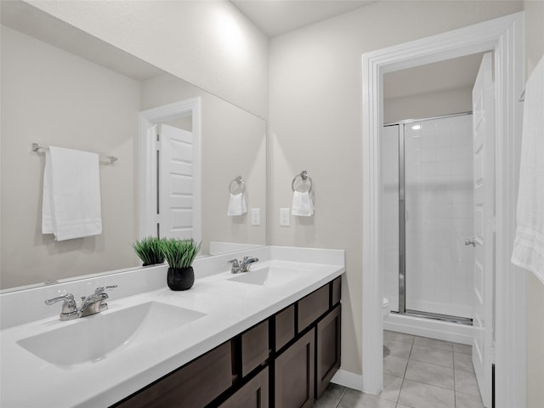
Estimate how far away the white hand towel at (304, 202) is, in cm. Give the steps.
Opposite edges: (302, 191), (302, 216)
Physical span ≈ 17.2 cm
Apparent span = 216 − 191 = 25 px
Focal length ≈ 320 px
Distance from the camera = focal length × physical span / apparent span = 320 × 17.2 / 25 = 220.2 cm
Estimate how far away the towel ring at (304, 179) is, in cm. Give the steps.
Opposite edges: (291, 183), (313, 183)
Physical span ≈ 15.5 cm
Apparent span = 313 − 291 = 22 px
Distance from the camera = focal length × physical span / apparent span = 320 × 15.5 / 22 = 225.5 cm
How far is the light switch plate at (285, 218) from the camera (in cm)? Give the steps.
Opposite edges: (284, 207), (284, 226)
Physical span ≈ 13.8 cm
Apparent span = 226 − 207 = 19 px
Distance from the camera = focal length × physical span / apparent span = 320 × 13.8 / 19 = 232.4 cm
